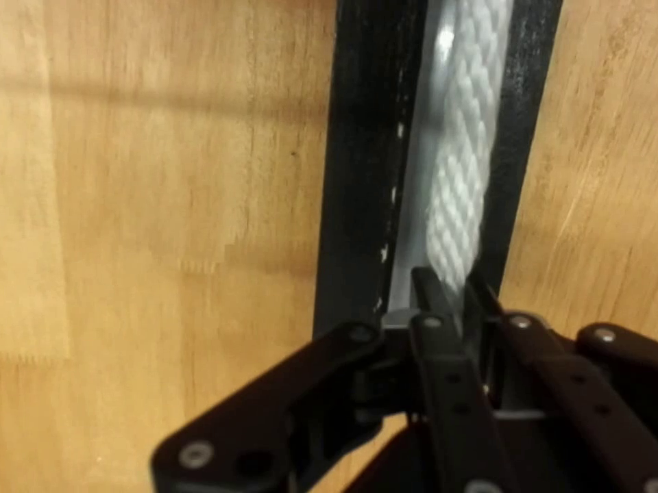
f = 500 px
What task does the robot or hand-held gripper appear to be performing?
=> The gripper appears to be handling a white braided rope along a black-edged grey strip or channel.
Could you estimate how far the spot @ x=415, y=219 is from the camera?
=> 17.3 cm
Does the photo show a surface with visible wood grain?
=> Yes, a light brown surface with visible wood grain is shown.
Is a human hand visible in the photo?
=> No, none is visible.
